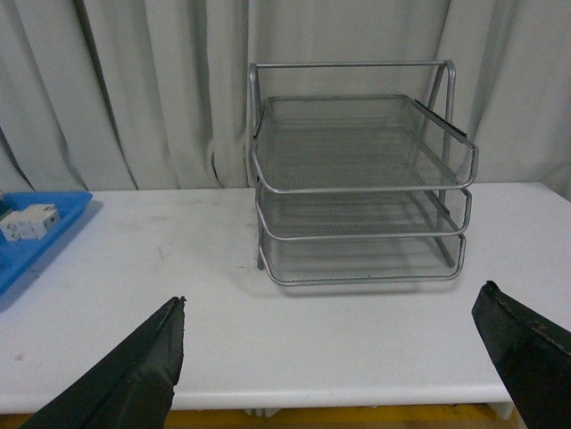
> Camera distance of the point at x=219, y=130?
Looks like 0.653 meters.
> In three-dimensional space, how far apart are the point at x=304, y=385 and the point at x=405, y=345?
Roughly 0.130 meters.
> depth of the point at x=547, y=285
It's about 0.495 meters away.
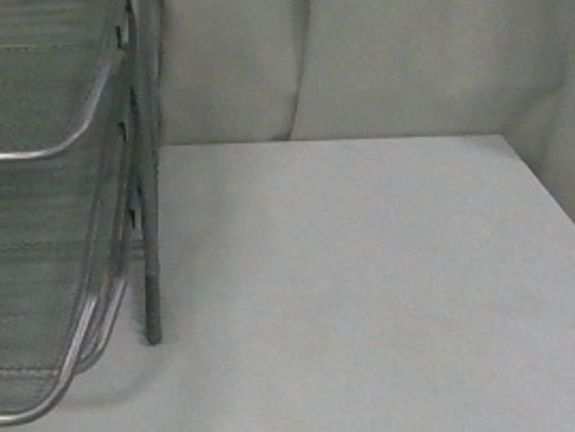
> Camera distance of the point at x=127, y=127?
Looks like 0.481 meters.
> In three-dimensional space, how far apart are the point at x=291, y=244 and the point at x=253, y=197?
Roughly 0.072 meters.
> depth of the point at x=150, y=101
It's about 0.522 meters away.
